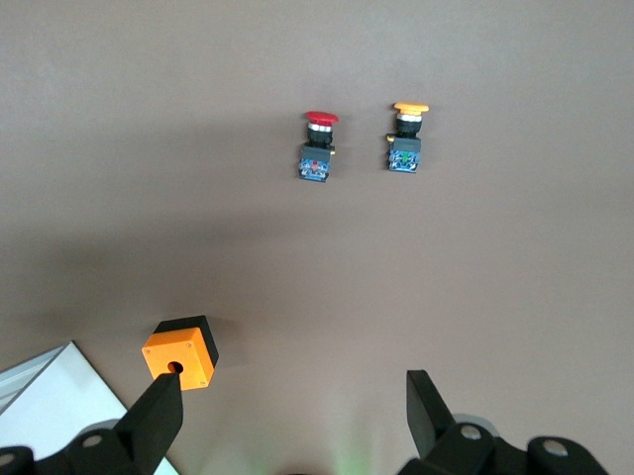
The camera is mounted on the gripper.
<question>Q: in the gripper frame, how should the end effector translate to align with the red button @ (318, 118)?</question>
<answer>right: 0.013m, up: 0.164m</answer>
<question>Which way should the end effector shift to line up with the orange holed cube @ (181, 346), left or right?</question>
<answer>left</answer>
<question>What is the depth value of the red button @ (318, 118)?</question>
<answer>0.433m</answer>
